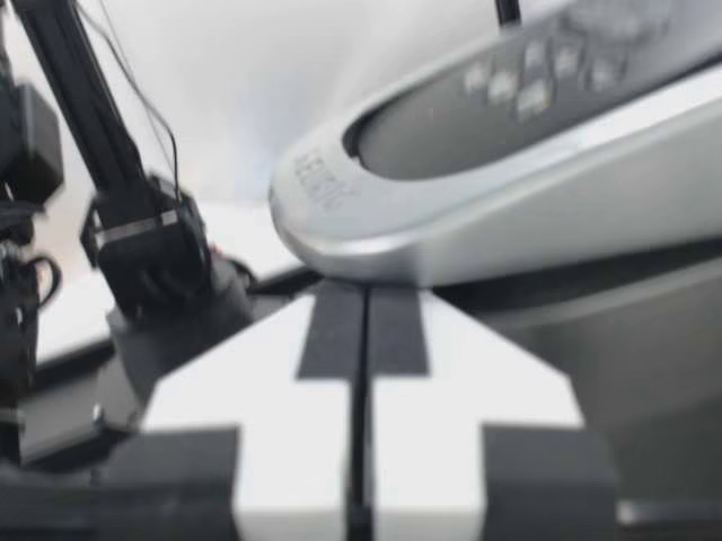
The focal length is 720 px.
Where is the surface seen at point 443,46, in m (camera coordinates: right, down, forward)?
(0.096, -0.261, 0.801)

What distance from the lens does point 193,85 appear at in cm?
91.0

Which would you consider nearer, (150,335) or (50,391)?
(150,335)

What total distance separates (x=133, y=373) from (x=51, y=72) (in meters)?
0.266

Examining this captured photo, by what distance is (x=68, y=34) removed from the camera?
0.475m

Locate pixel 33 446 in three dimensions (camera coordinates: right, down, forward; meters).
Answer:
(-0.295, 0.152, 0.653)

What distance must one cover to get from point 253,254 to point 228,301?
0.287 metres

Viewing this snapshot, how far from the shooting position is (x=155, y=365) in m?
0.613

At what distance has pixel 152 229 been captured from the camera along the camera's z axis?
1.883 feet

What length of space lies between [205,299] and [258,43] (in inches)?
15.06

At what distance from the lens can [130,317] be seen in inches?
24.38

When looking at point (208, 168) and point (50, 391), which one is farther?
point (208, 168)

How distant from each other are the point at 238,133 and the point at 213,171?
0.075m

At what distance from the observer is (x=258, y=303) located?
755 mm

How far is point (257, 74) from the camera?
0.878 meters

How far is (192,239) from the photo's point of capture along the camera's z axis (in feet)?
1.931

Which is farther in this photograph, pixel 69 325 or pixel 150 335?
pixel 69 325

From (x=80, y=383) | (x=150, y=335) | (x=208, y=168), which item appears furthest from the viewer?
(x=208, y=168)

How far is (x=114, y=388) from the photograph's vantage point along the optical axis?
0.674 metres

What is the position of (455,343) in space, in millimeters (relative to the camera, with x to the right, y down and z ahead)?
(11, 7, 81)

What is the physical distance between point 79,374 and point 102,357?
29 mm

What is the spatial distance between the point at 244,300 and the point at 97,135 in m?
0.210

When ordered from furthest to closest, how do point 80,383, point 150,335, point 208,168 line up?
point 208,168 > point 80,383 > point 150,335
